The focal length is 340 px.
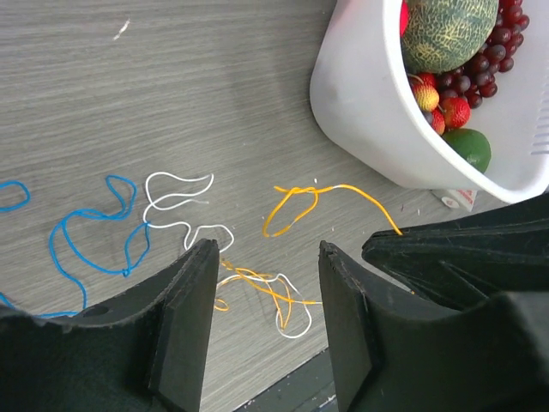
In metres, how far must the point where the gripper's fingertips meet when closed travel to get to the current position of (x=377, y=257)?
0.060

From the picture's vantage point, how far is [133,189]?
0.959ft

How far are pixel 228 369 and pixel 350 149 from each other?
0.883ft

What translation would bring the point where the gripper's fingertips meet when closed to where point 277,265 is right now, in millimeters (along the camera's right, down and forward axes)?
(6, 44, 214)

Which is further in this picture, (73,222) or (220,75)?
(220,75)

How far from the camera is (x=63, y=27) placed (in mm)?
269

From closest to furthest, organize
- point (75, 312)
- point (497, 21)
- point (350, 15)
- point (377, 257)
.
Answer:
point (377, 257), point (75, 312), point (350, 15), point (497, 21)

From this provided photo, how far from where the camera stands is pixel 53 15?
26.6 centimetres

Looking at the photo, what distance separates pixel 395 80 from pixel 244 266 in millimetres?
218

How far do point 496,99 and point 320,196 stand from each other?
276 millimetres

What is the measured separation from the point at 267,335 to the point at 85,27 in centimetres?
33.1

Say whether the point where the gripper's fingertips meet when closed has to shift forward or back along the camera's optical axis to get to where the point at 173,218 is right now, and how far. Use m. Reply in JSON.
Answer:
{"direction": "forward", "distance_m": 0.160}

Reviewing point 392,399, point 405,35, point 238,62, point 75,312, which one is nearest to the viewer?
point 392,399

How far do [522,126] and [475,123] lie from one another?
59 mm

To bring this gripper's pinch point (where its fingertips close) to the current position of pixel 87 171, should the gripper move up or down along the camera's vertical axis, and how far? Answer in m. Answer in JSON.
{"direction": "up", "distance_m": 0.048}

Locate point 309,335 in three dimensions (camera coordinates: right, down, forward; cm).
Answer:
(3.8, 14.5, 38.2)

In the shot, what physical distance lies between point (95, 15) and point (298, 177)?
0.240 metres

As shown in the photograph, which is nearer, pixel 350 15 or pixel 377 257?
pixel 377 257

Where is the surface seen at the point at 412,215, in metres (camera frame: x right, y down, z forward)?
(0.193, 0.011, 0.473)

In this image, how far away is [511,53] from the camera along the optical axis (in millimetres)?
425

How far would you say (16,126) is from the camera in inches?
9.94

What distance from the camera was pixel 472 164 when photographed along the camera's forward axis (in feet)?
1.245

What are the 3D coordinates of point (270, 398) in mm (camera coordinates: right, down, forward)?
(-5, 203, 355)

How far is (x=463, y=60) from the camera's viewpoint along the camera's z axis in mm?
394

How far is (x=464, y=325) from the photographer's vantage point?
0.042 meters

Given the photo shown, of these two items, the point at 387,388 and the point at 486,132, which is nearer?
the point at 387,388

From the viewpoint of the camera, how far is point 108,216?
280mm
